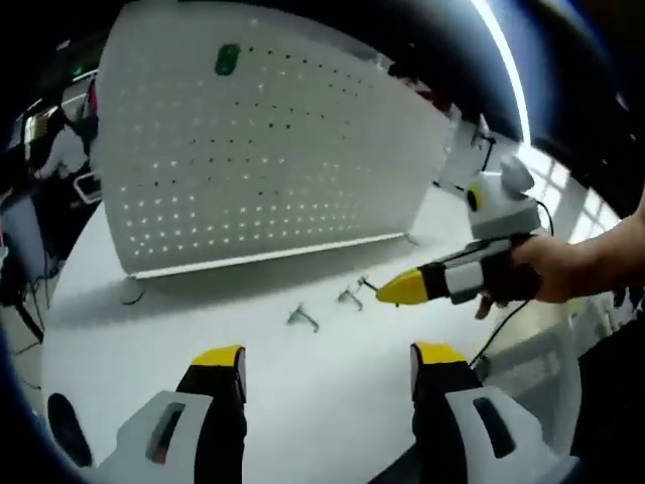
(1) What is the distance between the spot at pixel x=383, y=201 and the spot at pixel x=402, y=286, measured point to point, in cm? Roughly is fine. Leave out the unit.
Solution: 34
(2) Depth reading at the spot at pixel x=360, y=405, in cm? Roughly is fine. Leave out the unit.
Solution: 20
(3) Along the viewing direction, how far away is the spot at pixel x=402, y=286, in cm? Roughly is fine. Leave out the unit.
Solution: 18
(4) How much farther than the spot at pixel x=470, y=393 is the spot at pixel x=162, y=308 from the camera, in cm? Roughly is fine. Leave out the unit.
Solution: 18
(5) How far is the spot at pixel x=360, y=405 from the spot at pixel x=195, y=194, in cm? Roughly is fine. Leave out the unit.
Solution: 34
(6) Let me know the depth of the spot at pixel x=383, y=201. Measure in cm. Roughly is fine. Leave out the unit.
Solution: 47
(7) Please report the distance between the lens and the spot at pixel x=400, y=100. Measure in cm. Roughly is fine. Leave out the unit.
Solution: 33
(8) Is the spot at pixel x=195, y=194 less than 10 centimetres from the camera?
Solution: Nope.
